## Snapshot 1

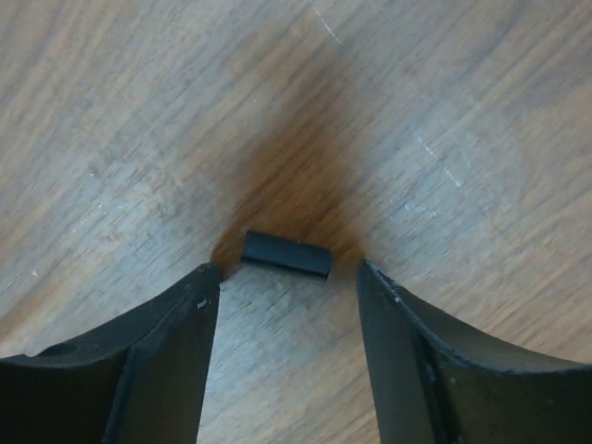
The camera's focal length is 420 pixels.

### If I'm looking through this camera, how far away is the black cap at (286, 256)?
roughly 0.145 m

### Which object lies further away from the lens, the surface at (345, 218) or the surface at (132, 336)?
the surface at (345, 218)

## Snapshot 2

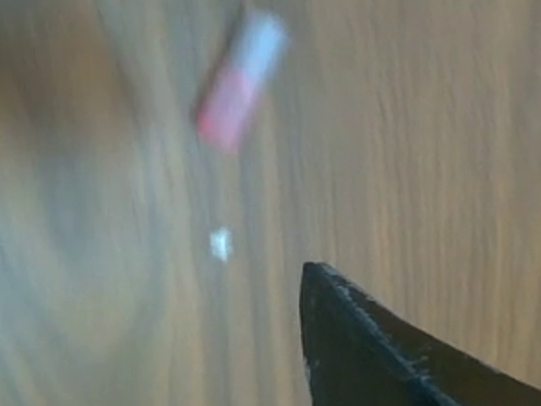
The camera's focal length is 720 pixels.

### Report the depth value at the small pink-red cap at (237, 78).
roughly 0.216 m

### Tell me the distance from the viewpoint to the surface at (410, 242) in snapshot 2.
roughly 0.264 m

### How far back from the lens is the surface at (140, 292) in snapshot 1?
roughly 0.154 m

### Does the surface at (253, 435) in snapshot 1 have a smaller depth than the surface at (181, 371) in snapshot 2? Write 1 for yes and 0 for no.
1

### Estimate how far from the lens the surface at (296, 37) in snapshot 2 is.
roughly 0.220 m

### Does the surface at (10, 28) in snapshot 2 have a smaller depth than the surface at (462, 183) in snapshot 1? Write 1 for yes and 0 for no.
0

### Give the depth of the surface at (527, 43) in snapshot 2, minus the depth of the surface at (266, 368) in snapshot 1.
0.090 m

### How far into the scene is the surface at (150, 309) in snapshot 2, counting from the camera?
roughly 0.232 m

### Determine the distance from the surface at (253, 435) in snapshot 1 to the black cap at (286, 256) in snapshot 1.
roughly 0.086 m

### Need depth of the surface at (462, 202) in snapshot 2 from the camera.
roughly 0.267 m

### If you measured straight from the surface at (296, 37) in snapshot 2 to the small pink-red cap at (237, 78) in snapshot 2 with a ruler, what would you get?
roughly 0.022 m

